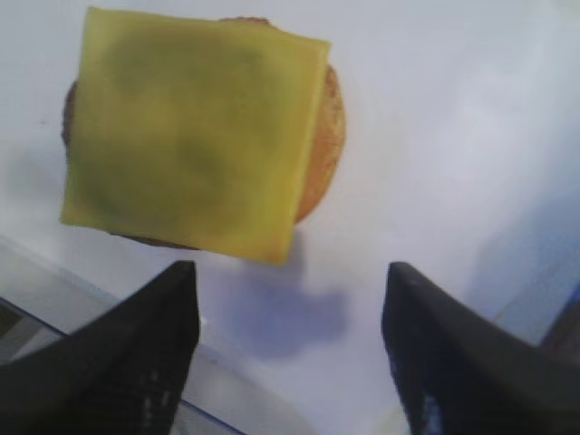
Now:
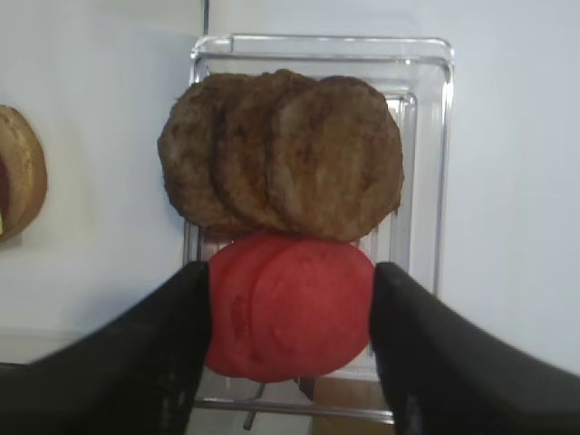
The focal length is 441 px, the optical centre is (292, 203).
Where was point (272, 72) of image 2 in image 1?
out of view
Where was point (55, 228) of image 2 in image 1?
[309, 249]
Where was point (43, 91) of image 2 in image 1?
[377, 63]
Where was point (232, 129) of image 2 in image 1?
out of view
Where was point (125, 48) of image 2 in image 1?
[524, 52]
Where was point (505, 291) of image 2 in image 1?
out of view
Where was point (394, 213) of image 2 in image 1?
out of view
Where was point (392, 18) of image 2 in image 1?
out of view
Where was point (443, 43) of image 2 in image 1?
out of view
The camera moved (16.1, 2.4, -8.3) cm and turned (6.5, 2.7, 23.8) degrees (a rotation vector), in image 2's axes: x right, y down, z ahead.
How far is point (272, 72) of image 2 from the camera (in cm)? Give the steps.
Same point in image 1: out of view, so can't triangulate
Estimated depth ≈ 22.8 cm
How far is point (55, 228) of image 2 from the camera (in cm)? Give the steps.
Same point in image 1: (309, 249)
Lens distortion: small
With the camera's turn undone = (309, 249) rotated by (-6.5, -2.7, -23.8) degrees = (317, 292)
Shift in x = 317 - 55 = 262 px
Pixels from centre = 317 - 292 = 25 px
Depth = (focal length * move right - pixels from centre * move ahead) / shift = (441 * 16.1 - 25 * (-8.3)) / 262 = (7100.1 - (-207.5)) / 262 = 7307.6 / 262 = 27.9 cm
